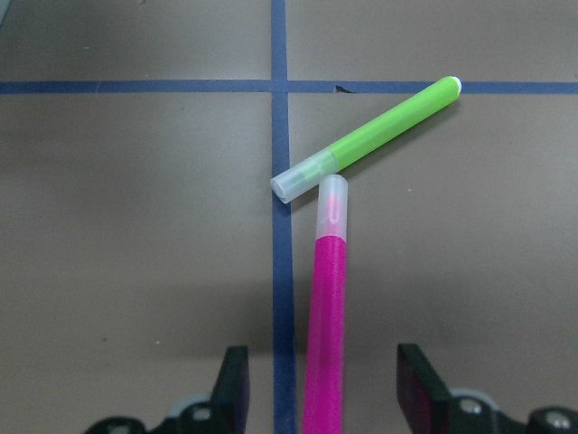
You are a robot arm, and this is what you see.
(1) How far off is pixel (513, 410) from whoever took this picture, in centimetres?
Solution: roughly 18.3 centimetres
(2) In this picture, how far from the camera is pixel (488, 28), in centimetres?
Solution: roughly 29.4 centimetres
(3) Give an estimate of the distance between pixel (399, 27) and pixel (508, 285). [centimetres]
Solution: roughly 18.9 centimetres
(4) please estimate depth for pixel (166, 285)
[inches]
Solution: roughly 8.1 inches
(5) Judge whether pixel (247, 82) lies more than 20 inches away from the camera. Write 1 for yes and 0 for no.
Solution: 0
